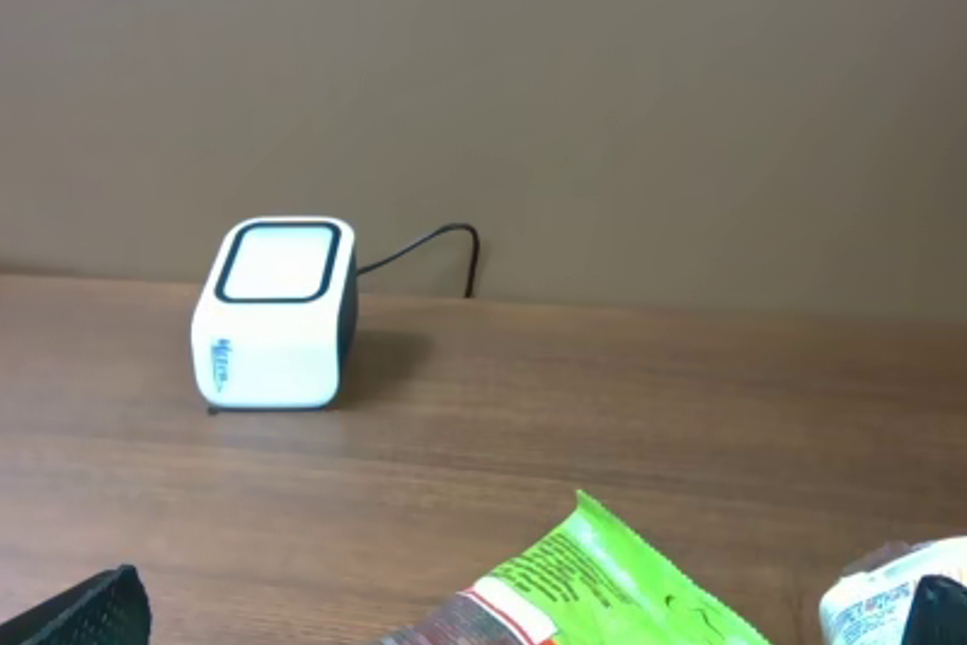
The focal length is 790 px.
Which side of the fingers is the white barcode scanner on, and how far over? 15.5 cm left
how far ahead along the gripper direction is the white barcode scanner 35.6 cm
